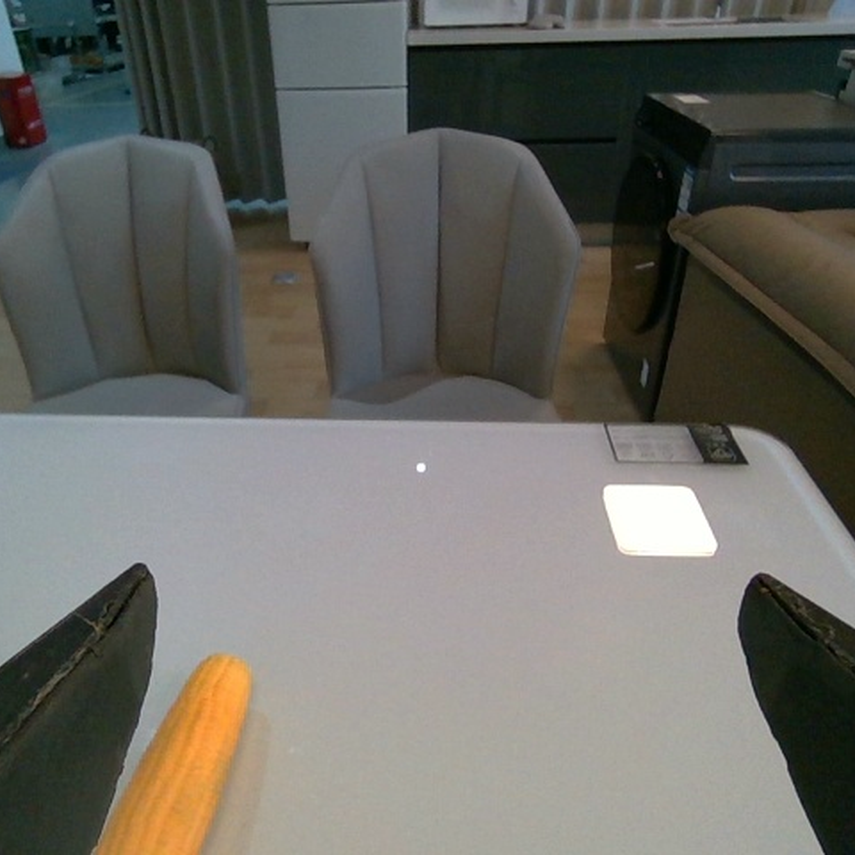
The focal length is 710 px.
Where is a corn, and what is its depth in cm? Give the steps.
Position in the image: (179, 763)
Edge pixels: (148, 747), (226, 781)
Size in the image = √((226 − 148)² + (781 − 747)²) = 85 px
Actual size ≈ 4.9 cm
Distance = focal length × actual size ÷ size in the image = 710 × 4.9 ÷ 85 = 40.9 cm
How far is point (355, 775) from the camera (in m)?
0.441
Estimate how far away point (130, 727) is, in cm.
9.1
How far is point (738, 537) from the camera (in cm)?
64.8
